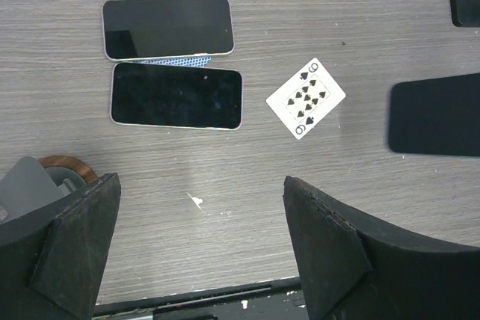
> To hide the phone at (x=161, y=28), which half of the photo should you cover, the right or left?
left
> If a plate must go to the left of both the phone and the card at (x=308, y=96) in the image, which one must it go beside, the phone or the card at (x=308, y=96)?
the phone
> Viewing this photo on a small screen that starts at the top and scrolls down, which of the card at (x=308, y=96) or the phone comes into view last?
the card
